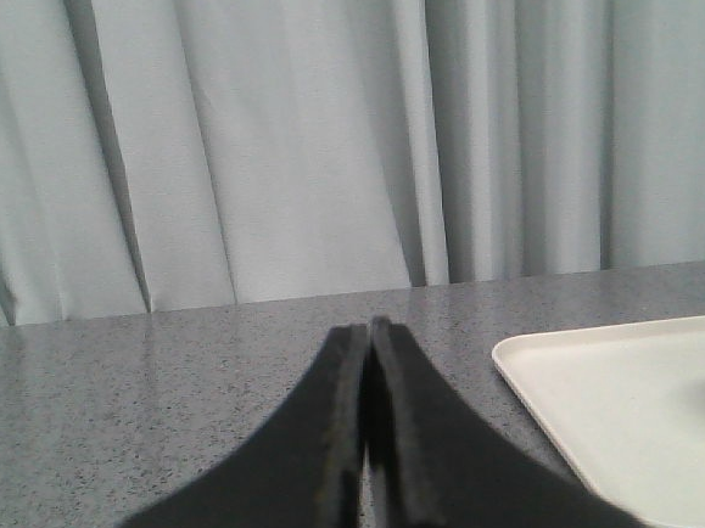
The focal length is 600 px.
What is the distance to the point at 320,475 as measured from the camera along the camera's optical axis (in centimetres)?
6.7

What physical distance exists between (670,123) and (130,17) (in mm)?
567

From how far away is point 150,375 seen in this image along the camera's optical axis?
484 millimetres

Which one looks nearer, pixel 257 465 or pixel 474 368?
pixel 257 465

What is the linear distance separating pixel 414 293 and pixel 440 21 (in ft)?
0.958

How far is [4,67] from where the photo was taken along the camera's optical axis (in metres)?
0.570

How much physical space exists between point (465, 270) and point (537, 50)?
255mm

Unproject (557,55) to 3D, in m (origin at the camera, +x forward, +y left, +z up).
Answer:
(0.620, -0.217, 0.222)

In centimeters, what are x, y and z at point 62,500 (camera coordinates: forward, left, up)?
(33.0, 15.3, -12.4)

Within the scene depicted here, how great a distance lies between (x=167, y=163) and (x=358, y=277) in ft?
0.753

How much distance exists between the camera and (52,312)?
2.095 feet

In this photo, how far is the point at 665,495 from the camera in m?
0.285

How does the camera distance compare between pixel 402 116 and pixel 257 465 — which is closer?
pixel 257 465

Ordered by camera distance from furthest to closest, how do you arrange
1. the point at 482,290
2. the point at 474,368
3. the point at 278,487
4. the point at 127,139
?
1. the point at 482,290
2. the point at 127,139
3. the point at 474,368
4. the point at 278,487

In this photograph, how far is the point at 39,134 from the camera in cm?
58.5

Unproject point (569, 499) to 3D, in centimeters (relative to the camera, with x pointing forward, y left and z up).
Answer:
(6.4, -2.3, -2.4)

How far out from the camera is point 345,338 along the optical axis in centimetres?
11.3

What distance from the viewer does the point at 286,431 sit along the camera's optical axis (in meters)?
0.078

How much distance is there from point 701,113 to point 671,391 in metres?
0.390

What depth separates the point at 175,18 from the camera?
580mm

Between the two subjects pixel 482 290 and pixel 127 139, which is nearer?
pixel 127 139

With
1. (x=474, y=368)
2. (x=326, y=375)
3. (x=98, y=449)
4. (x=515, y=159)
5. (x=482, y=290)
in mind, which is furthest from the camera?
(x=515, y=159)
